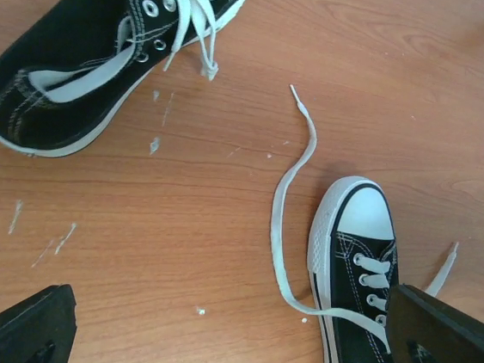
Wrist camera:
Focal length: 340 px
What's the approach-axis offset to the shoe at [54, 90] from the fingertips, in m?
Around 0.086 m forward.

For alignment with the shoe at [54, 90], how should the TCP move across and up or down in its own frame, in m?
It's 0.082 m left and 0.046 m up.

